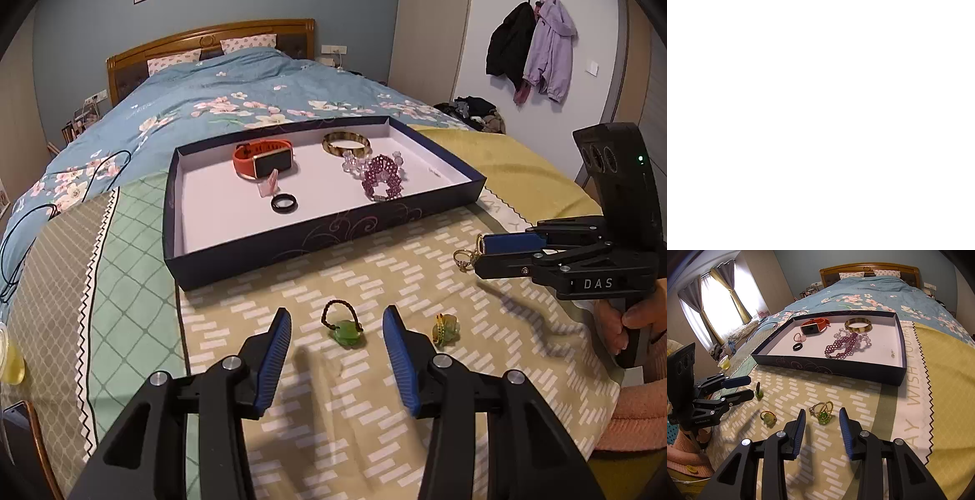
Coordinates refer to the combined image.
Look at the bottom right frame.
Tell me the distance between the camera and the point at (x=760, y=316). Roughly 2.037 metres.
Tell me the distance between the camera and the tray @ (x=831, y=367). Roughly 0.158 metres.
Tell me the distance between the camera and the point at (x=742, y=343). Roughly 1.714 metres.
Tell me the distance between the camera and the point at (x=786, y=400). Roughly 0.166 metres.
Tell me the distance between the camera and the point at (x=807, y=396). Roughly 0.160 metres.
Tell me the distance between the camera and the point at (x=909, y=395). Roughly 0.116 metres.
